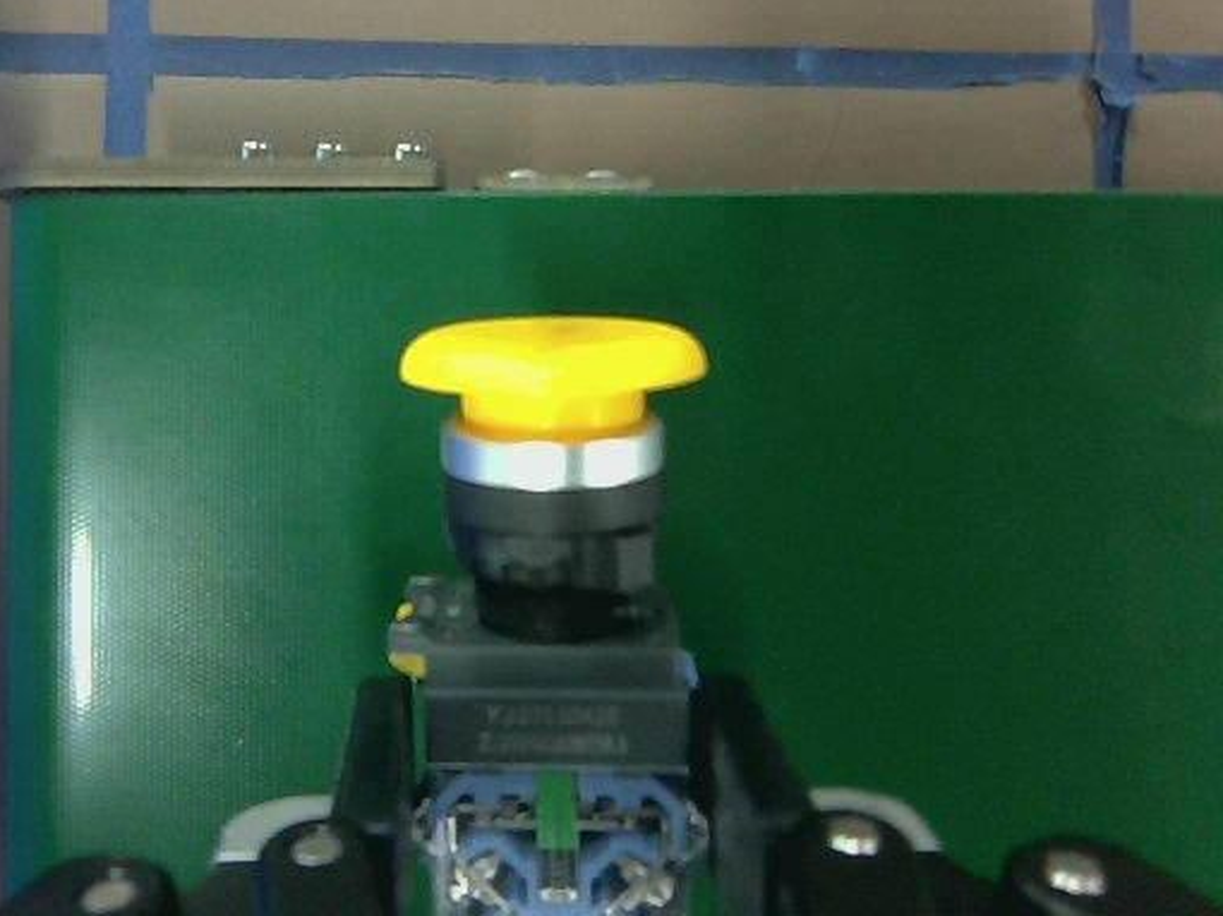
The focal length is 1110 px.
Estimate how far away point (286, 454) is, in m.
0.195
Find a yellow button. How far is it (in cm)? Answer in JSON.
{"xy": [533, 377], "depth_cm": 14.3}
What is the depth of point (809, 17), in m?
0.274
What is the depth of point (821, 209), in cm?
20.0
